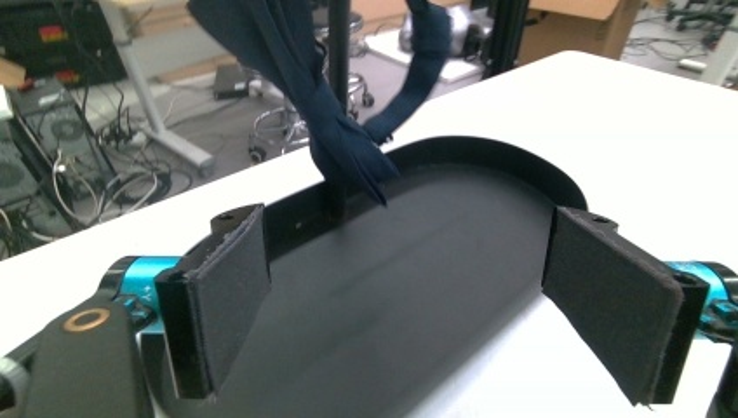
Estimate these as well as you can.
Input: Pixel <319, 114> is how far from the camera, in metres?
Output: 0.20 meters.
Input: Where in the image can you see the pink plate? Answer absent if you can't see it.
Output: absent
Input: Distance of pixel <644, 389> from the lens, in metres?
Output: 0.07 meters.
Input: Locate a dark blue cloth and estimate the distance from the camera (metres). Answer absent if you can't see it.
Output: <340, 131>, 0.20 meters
